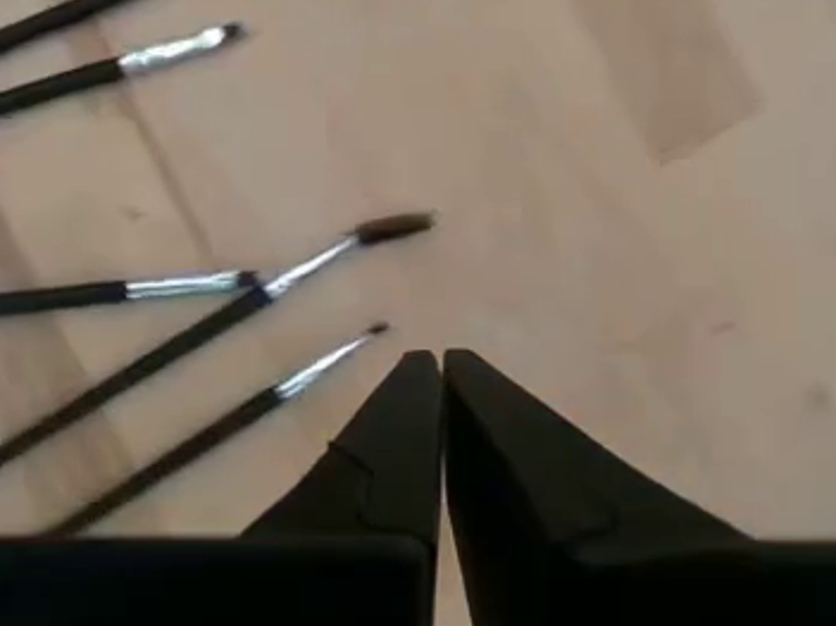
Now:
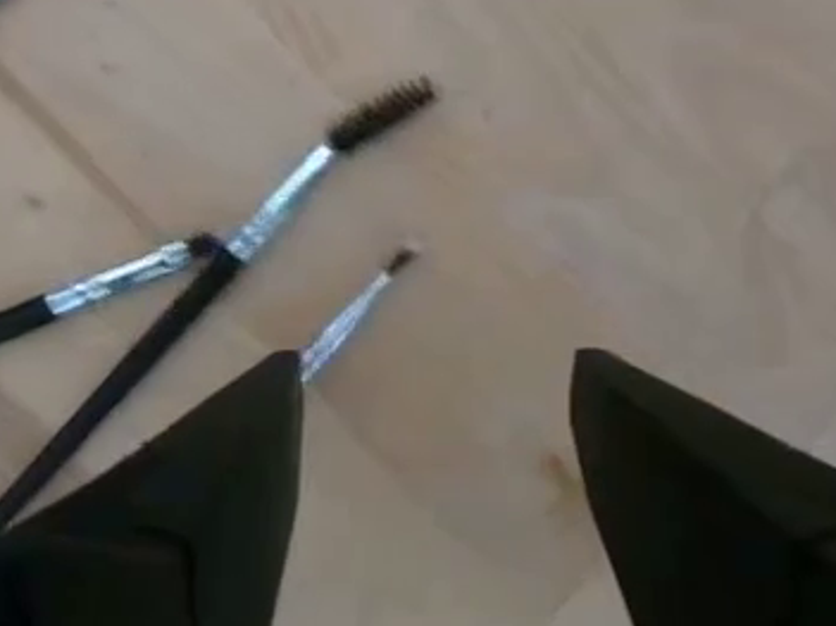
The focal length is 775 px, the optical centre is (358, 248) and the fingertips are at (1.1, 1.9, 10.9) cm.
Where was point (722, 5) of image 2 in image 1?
[622, 220]
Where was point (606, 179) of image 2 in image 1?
[521, 312]
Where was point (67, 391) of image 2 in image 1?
[113, 356]
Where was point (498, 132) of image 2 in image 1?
[465, 259]
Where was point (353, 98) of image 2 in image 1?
[380, 210]
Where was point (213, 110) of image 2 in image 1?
[282, 189]
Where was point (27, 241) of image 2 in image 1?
[117, 240]
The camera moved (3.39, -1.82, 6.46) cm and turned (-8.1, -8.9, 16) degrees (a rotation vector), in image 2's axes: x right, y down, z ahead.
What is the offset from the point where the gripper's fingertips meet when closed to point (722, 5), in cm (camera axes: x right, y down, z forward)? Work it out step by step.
In image 1: (622, 220)
Lens distortion: small, but the point shifts too little to triangulate reliably
Estimated depth ≈ 16.3 cm
Right of the camera = (x − centre x) × depth / focal length = (722 − 358) × 16.3 / 775 = 7.7 cm
Down from the camera = (y − centre y) × depth / focal length = (5 − 248) × 16.3 / 775 = -5.1 cm
Offset = (right, down, depth) − fingertips = (7.7, -5.1, 16.3) − (1.1, 1.9, 10.9) = (6.6, -7.0, 5.4) cm
Would closing now pinch that exact spot? no
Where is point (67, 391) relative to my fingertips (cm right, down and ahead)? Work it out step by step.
In image 1: (113, 356)
Lens distortion: small
With the camera's turn undone = (113, 356) rotated by (8.1, 8.9, -16) degrees = (264, 289)
Disparity in x = 264 − 67 = 197 px
Pixels from centre = 264 − 358 = -94 px
Depth = (focal length × move right − pixels from centre × move ahead) / disparity = (775 × 3.39 − (-94) × 6.46) / 197 = (2627.25 − (-607.24)) / 197 = 3234.49 / 197 = 16.4 cm
Right of the camera = (x − centre x) × depth / focal length = (67 − 358) × 16.4 / 775 = -6.2 cm
Down from the camera = (y − centre y) × depth / focal length = (391 − 248) × 16.4 / 775 = 3.0 cm
Offset = (right, down, depth) − fingertips = (-6.2, 3.0, 16.4) − (1.1, 1.9, 10.9) = (-7.3, 1.1, 5.5) cm
Would closing now pinch that exact spot? no
